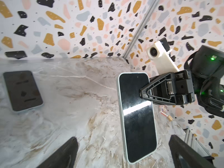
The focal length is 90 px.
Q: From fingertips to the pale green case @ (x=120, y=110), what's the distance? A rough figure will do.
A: 0.07 m.
